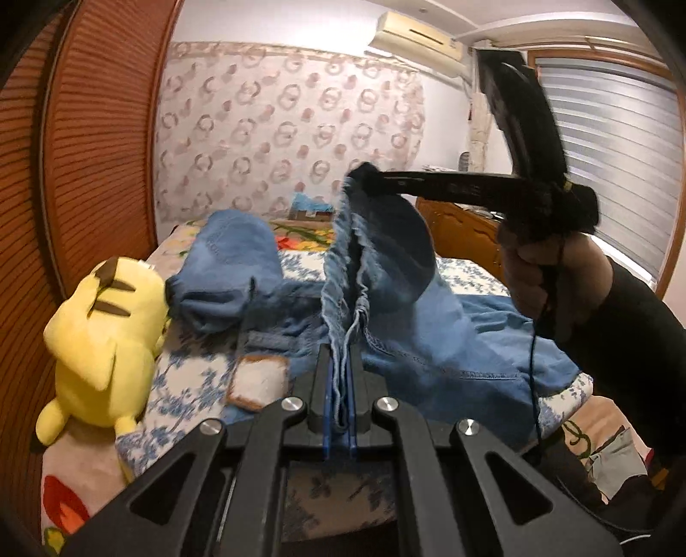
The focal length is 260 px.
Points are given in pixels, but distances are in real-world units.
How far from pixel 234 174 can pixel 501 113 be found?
2.102 metres

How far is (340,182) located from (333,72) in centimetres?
97.7

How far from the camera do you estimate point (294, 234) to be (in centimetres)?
137.5

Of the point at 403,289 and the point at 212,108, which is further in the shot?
the point at 212,108

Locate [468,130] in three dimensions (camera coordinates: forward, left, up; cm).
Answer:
(212.5, -130.5, 156.5)

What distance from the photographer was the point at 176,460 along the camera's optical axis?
4.9cm

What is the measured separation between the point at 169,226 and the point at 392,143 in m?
2.047

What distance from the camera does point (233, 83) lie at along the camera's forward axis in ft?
4.743

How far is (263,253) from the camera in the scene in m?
0.403

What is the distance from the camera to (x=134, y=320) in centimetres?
41.4

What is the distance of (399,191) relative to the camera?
0.592 ft

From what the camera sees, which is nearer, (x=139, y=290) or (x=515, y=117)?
(x=515, y=117)

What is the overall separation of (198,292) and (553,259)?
32.2 centimetres

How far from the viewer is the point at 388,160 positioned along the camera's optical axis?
2.087 m

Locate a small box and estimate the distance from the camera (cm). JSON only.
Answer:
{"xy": [311, 208], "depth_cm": 203.4}

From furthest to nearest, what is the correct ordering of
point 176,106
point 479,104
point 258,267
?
point 479,104 → point 176,106 → point 258,267

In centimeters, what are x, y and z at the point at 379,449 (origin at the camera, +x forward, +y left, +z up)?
(6.7, -1.2, -4.9)

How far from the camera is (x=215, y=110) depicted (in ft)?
4.982

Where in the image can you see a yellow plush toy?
(103, 334)
